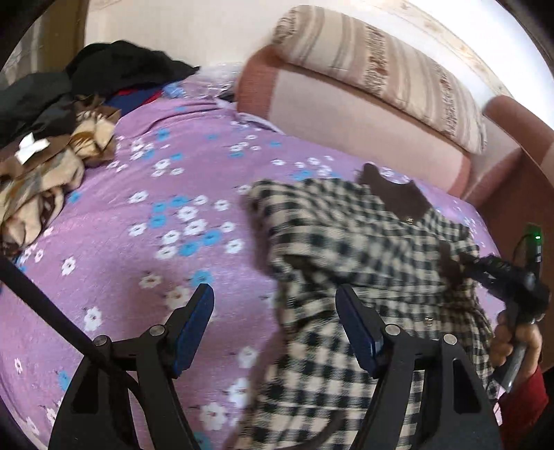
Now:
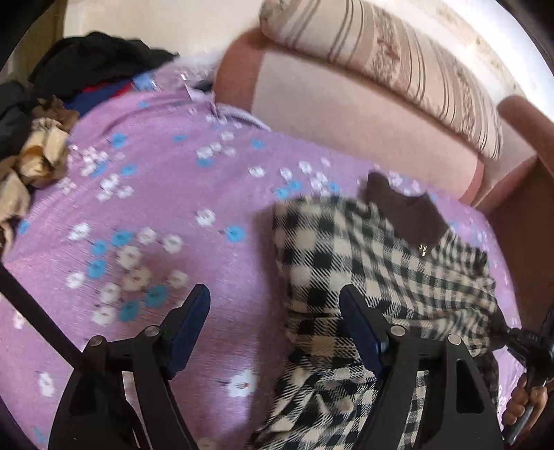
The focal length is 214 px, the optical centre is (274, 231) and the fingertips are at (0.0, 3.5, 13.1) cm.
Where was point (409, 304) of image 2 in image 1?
[397, 266]
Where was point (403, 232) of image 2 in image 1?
[391, 206]
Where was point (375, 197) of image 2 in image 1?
[367, 181]
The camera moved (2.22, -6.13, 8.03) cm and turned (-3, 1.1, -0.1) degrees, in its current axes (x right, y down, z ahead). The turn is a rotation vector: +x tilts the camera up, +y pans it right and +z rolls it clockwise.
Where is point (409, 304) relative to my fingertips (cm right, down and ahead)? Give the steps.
In image 1: (397, 266)
Lens distortion: too large to triangulate
Depth by eye ≈ 20.5 cm
Right of the camera ≈ 15.9 cm
Down from the camera ≈ 8.7 cm
Offset = (right, down, depth) − fingertips = (15.9, 8.7, 20.5) − (0.0, 3.5, 13.1) = (15.9, 5.2, 7.4) cm
Between the fingers? no
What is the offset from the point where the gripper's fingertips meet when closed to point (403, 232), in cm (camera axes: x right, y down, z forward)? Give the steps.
In image 1: (391, 206)
Lens distortion: too large to triangulate
Depth by eye ≈ 26.4 cm
Right of the camera ≈ 18.2 cm
Down from the camera ≈ 0.1 cm
Offset = (right, down, depth) − fingertips = (18.2, 0.1, 26.4) − (0.0, 3.5, 13.1) = (18.2, -3.4, 13.3) cm
Between the fingers? no
